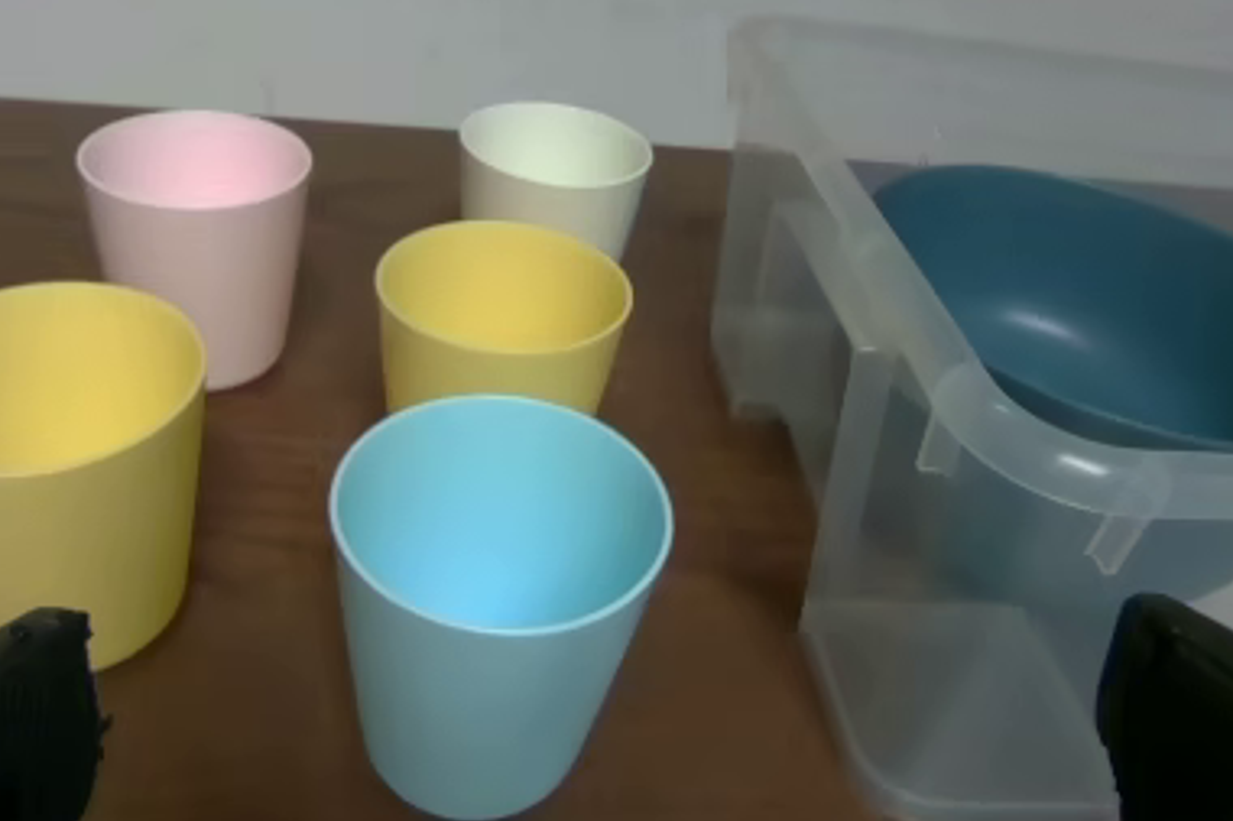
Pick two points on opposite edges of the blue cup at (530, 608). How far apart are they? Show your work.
True span: about 6.1 cm
Edges: (345, 608), (640, 608)
Span in the image = 640 - 345 = 295 px
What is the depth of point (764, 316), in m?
0.389
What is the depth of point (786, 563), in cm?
35.0
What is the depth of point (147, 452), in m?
0.248
